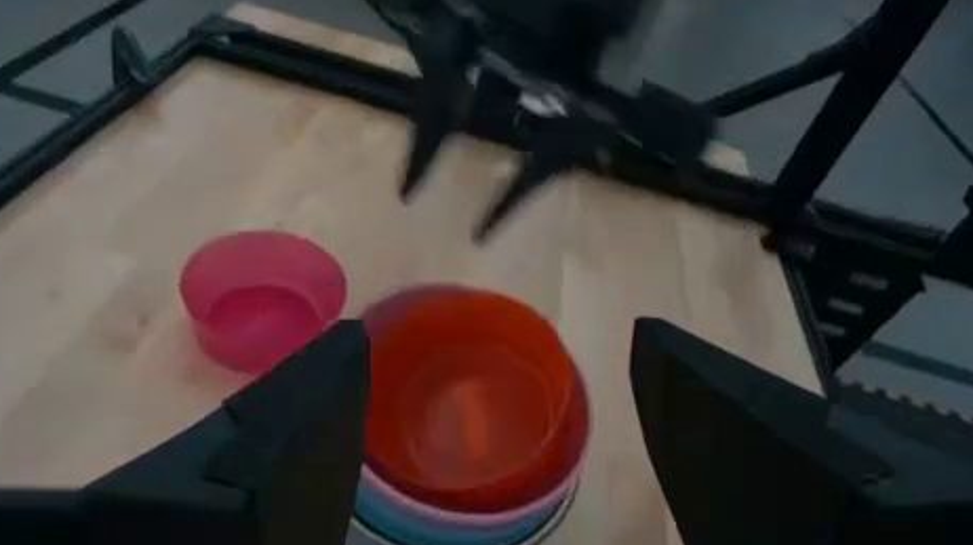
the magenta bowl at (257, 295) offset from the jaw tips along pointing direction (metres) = 0.385
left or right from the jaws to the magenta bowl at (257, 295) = left
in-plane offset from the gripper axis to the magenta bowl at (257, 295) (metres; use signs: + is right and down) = [-0.157, 0.171]
